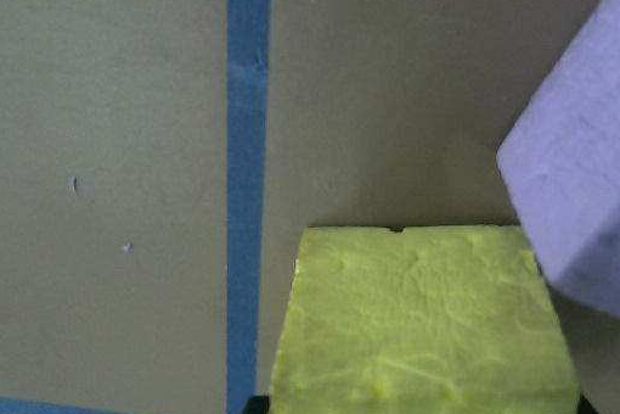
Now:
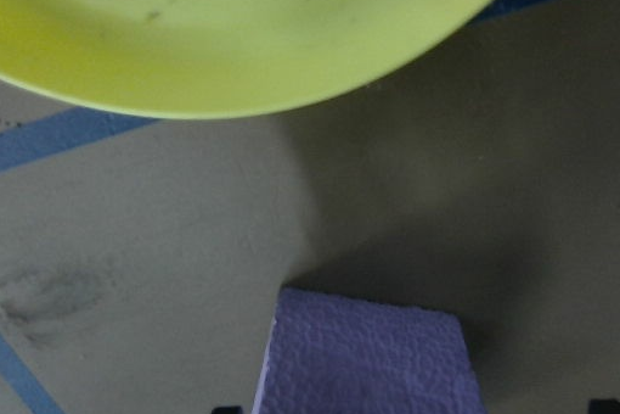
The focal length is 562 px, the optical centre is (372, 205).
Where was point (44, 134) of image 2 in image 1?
out of view
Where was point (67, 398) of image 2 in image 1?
[290, 10]
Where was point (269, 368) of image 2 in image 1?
moved
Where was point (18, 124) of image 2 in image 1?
out of view
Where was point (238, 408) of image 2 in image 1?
on the gripper
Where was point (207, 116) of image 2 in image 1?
out of view
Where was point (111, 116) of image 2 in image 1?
out of view
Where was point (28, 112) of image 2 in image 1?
out of view
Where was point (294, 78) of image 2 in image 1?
out of view
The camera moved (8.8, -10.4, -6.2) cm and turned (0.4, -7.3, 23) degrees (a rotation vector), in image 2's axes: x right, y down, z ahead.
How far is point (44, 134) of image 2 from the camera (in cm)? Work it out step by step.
Same point in image 1: out of view, so can't triangulate
Depth ≈ 14.9 cm
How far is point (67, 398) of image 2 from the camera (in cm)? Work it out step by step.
Same point in image 1: (290, 10)
Lens distortion: small
Corrected for the turn = (290, 10) rotated by (-0.4, 7.3, -23) degrees = (293, 50)
Shift in y = 50 - 398 = -348 px
Pixels from centre = 50 - 205 = -155 px
Depth = (focal length × move down - pixels from centre × move ahead) / shift = (562 × (-10.4) - (-155) × (-6.2)) / (-348) = (-5844.8 - 961) / (-348) = -6805.8 / (-348) = 19.6 cm
